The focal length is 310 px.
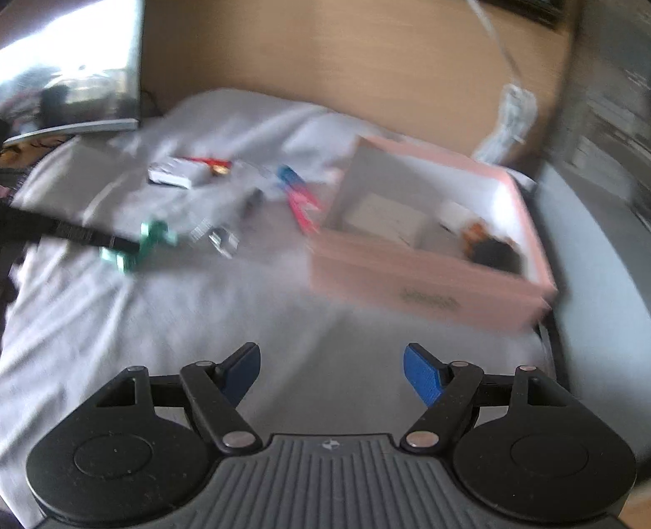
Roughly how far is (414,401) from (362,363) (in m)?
0.047

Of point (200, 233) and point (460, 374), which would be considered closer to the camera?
point (460, 374)

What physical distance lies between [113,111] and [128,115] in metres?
0.042

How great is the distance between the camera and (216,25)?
0.365 m

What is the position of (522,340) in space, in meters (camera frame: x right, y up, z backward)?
(0.177, -0.067, -0.233)

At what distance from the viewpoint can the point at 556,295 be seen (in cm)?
23.3

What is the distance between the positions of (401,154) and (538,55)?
258mm

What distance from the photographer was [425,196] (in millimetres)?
378

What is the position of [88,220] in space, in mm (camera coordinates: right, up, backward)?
(-297, 57, -303)

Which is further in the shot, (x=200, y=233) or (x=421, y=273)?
(x=200, y=233)

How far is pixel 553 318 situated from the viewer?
0.730ft

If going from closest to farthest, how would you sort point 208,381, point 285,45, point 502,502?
1. point 502,502
2. point 208,381
3. point 285,45

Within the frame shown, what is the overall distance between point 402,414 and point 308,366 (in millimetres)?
74

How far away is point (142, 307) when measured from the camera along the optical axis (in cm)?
23.6

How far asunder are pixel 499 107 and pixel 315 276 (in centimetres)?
35.0

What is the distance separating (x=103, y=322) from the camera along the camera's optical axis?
0.713ft

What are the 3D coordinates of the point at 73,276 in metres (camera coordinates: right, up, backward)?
(-0.271, -0.010, -0.251)

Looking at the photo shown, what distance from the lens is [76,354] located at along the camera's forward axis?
190mm

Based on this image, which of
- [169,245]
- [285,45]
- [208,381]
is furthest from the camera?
[285,45]

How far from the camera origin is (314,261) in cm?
24.0

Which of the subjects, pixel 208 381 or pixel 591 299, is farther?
pixel 591 299

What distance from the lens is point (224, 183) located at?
390mm

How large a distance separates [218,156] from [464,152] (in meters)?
0.356
